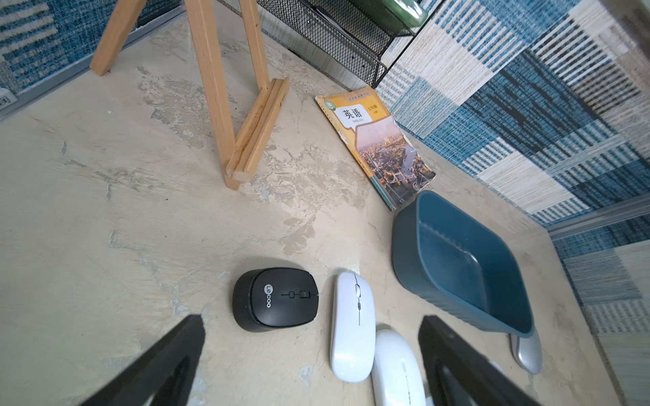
Need the left-right offset of the black mouse at (276, 298) wrt the fingertips.
A) left: 39 millimeters B) right: 39 millimeters
A) left: 39 millimeters
